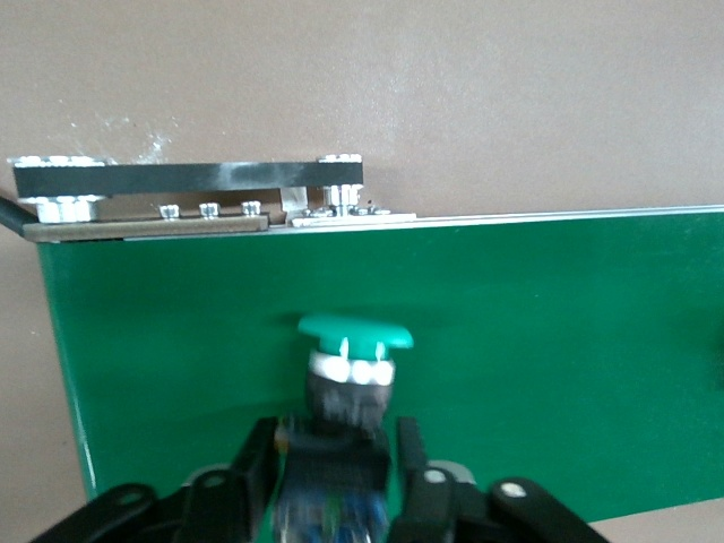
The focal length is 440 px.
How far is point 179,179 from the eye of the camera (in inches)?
6.22

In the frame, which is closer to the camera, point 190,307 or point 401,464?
point 401,464

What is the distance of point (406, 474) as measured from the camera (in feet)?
0.400

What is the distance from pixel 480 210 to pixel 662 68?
0.131 metres

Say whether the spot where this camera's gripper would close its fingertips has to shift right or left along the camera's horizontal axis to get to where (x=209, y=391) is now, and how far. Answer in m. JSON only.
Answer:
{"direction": "left", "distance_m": 0.049}

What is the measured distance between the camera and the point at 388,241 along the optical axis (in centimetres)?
16.5

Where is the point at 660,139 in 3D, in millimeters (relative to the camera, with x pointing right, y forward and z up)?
(172, 254, 80)

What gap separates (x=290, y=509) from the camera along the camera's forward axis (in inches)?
5.05

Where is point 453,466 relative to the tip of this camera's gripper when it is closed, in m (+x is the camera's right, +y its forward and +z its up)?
(0.046, 0.014, -0.016)

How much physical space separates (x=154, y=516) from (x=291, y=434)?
0.138 ft

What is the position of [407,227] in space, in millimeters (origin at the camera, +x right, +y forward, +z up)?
(16, 165, 18)

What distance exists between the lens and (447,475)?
0.116 meters

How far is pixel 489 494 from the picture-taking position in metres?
0.115

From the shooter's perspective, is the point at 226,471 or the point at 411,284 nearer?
the point at 226,471

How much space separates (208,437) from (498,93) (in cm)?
21.5

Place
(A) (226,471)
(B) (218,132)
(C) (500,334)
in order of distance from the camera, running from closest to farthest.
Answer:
(A) (226,471) < (C) (500,334) < (B) (218,132)

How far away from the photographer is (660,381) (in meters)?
0.200

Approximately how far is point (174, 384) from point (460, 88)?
194 millimetres

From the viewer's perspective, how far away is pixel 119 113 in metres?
0.200

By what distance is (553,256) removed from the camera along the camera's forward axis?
178mm

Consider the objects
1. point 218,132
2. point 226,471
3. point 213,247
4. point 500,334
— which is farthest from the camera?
point 218,132

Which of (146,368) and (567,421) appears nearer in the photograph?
(146,368)

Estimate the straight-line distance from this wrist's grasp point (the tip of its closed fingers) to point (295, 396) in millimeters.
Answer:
24

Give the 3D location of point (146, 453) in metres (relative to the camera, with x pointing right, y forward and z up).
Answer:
(-0.085, 0.168, -0.068)

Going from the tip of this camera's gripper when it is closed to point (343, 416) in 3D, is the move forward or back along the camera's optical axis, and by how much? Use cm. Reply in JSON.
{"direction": "back", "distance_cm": 2.7}

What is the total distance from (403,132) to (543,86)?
0.082 meters

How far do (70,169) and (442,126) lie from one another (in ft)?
0.550
